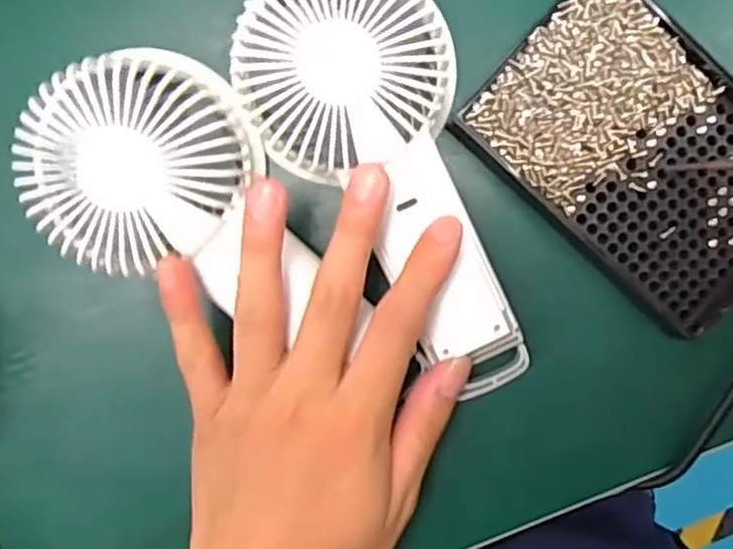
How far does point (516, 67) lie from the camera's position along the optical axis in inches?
10.26

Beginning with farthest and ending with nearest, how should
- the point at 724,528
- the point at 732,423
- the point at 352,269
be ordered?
the point at 724,528 → the point at 732,423 → the point at 352,269

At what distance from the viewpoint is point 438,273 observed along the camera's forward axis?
0.820ft

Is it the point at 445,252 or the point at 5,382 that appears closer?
the point at 445,252

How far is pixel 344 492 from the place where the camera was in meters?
0.246

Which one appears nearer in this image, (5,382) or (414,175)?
(414,175)

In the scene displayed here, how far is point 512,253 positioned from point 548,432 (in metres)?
0.083

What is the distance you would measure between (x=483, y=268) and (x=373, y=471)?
89 millimetres

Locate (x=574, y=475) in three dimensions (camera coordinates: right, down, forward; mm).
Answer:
(94, 91, 297)

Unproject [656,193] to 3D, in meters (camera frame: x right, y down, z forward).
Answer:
(0.121, -0.034, 0.272)

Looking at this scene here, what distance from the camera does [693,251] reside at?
274mm

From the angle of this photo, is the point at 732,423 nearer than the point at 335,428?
No

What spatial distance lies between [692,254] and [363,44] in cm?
16.1

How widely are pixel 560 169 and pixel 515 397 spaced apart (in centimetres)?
10.4

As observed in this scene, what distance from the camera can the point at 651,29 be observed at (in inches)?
10.18

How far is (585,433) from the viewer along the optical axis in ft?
0.981

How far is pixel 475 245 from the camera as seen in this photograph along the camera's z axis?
26.5 centimetres

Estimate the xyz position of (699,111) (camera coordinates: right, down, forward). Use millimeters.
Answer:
(138, -67, 268)

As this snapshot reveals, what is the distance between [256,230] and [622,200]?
14.9 centimetres

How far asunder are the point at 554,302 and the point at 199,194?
0.531 ft

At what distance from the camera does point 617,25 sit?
0.257 metres

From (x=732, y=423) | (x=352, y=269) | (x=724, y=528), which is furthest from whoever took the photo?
(x=724, y=528)

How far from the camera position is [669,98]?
266mm
